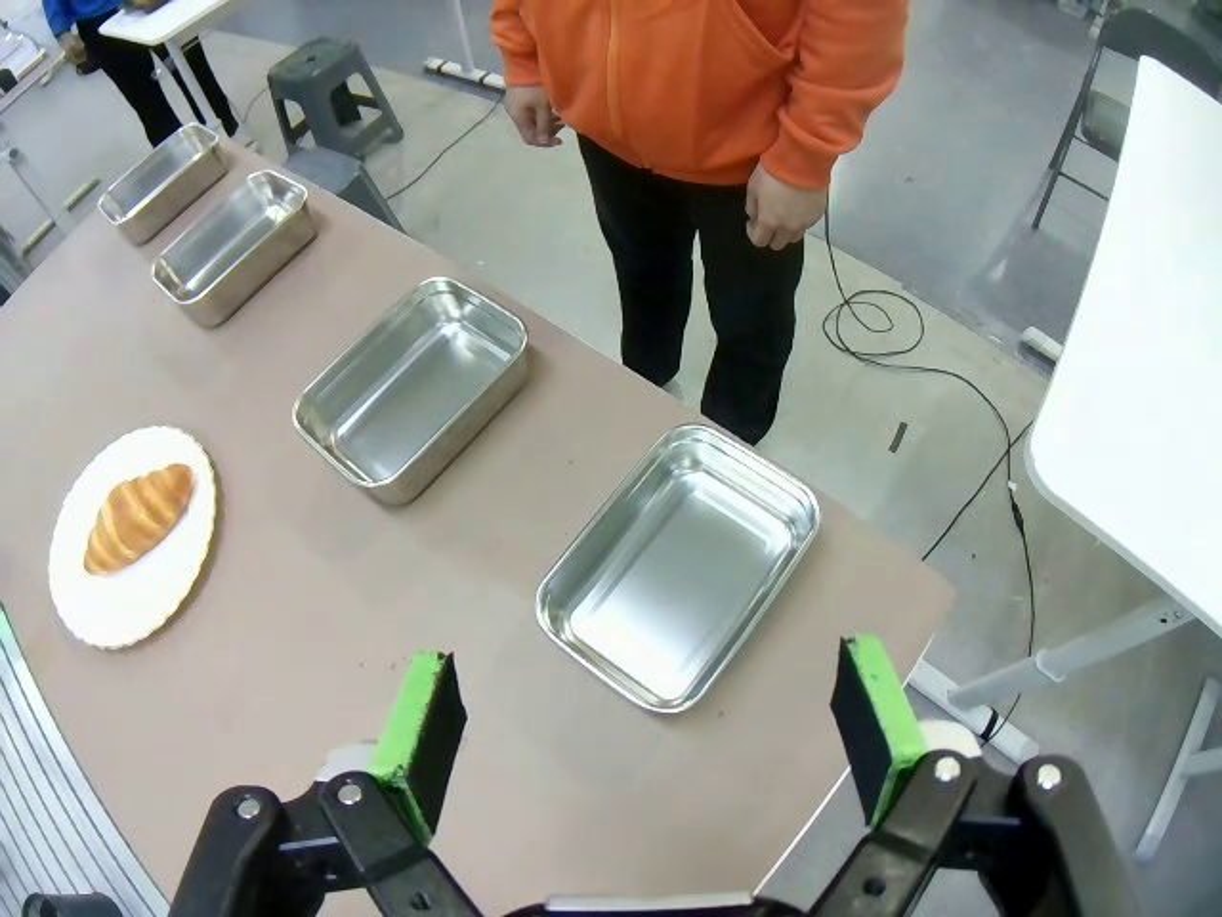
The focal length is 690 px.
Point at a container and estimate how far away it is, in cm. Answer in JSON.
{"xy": [417, 386], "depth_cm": 58.9}
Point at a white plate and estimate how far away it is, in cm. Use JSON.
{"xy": [111, 610], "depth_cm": 50.2}
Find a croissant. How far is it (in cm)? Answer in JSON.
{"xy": [146, 505], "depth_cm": 51.6}
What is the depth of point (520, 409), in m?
0.570
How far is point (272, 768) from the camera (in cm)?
44.7
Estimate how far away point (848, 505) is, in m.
1.464
